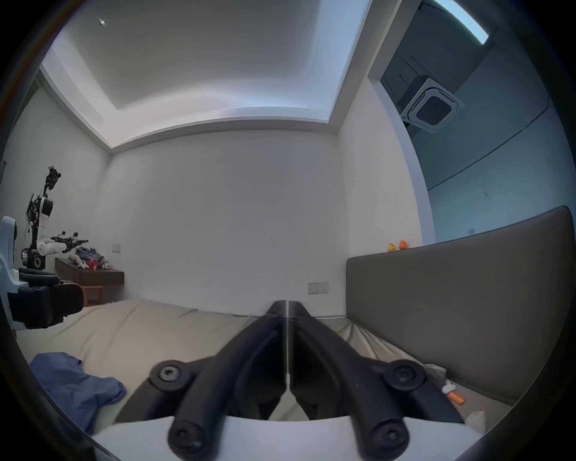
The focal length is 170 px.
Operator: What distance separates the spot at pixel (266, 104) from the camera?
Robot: The depth is 1.61m.
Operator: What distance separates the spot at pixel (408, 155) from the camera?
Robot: The depth is 0.75m.
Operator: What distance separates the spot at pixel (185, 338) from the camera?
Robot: The depth is 0.76m.
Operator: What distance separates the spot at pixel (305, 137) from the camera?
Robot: The depth is 1.73m.
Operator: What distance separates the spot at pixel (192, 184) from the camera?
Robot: The depth is 1.51m.
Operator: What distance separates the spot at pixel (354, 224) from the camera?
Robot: The depth is 1.37m.
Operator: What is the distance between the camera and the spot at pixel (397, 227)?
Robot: Approximately 0.81m.
